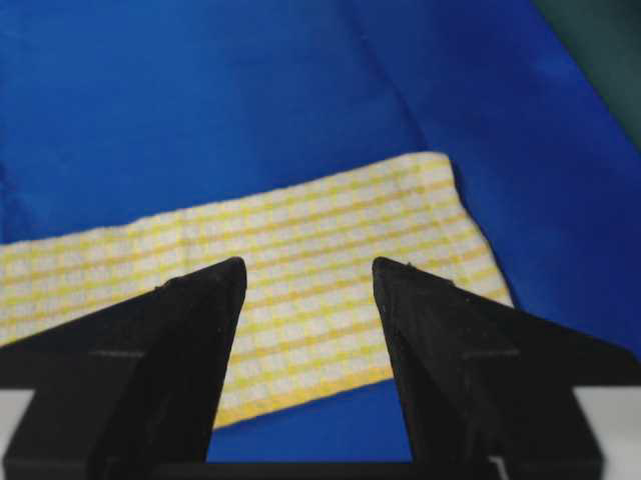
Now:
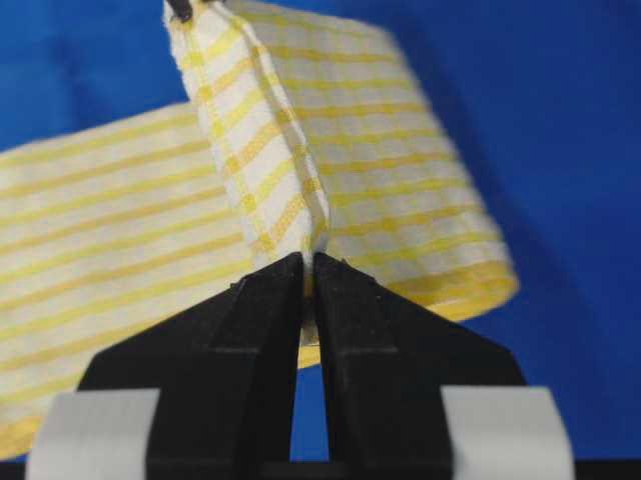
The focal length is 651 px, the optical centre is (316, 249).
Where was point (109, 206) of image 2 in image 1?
[28, 310]
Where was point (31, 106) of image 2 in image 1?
out of view
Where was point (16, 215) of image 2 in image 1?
out of view
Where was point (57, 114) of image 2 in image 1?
out of view
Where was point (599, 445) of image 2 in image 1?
out of view
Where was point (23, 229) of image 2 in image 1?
out of view
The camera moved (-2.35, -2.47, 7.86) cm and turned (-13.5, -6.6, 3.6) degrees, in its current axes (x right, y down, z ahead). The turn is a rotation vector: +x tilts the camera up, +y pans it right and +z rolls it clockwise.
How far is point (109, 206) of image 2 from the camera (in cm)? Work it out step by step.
In image 1: (28, 310)
Lens distortion: small
With the camera's turn undone = (28, 310) rotated by (13.5, 6.6, -3.6) degrees = (113, 171)
Parallax in y = 171 − 206 = -35 px
Pixels from centre = 171 − 249 = -78 px
Depth = (focal length × move down − pixels from centre × move ahead) / parallax = (651 × (-2.47) − (-78) × 7.86) / (-35) = (-1607.97 − (-613.08)) / (-35) = -994.89 / (-35) = 28.4 cm
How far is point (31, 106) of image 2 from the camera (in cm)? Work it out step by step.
In image 1: out of view, so can't triangulate
Estimated depth ≈ 33.4 cm
